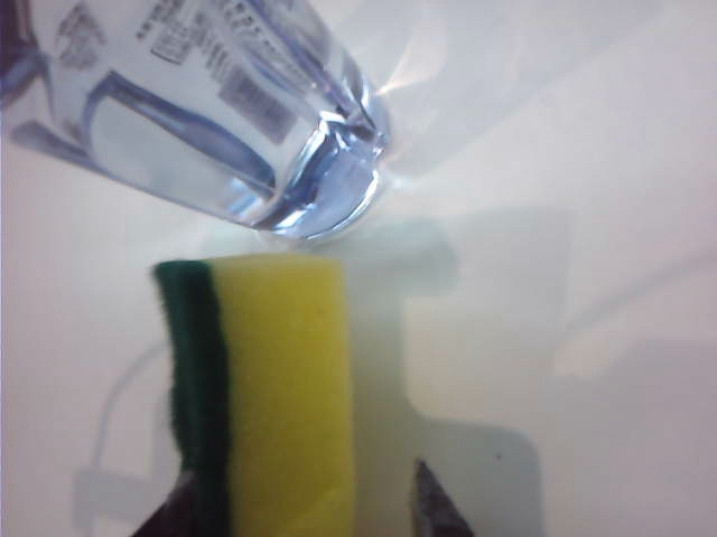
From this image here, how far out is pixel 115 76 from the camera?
0.260 feet

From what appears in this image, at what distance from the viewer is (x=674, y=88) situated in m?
0.134

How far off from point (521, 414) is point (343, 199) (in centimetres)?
7.8

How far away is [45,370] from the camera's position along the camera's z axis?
205 millimetres

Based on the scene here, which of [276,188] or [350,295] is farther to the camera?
[350,295]

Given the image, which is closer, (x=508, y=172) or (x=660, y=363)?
(x=660, y=363)

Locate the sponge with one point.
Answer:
(269, 392)

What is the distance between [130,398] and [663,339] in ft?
0.567

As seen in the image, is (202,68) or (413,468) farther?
(413,468)

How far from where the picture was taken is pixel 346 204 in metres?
0.154

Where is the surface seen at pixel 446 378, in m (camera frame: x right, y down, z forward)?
(0.023, 0.032, 0.145)

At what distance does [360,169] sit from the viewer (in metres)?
0.150

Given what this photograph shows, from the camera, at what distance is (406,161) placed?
16.0 cm

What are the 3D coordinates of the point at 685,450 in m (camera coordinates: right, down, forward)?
(0.076, 0.044, 0.122)

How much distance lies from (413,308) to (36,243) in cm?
16.9

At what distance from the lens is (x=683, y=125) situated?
0.132 m

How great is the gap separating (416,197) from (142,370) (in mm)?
117

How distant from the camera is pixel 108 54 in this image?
7.6 cm
